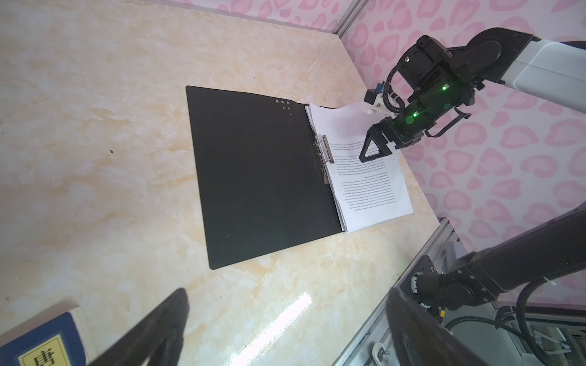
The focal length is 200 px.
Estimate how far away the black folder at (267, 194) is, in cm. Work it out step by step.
Real span ≈ 31.0 cm
Opposite edges: (254, 94), (275, 251)
Span in the image = √((275 − 254)² + (251 − 94)²) = 158 px
Depth = focal length × real span ÷ span in the image = 200 × 31.0 ÷ 158 = 39.2 cm
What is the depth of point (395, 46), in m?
0.667
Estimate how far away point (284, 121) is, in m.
0.465
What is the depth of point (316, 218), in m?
0.415
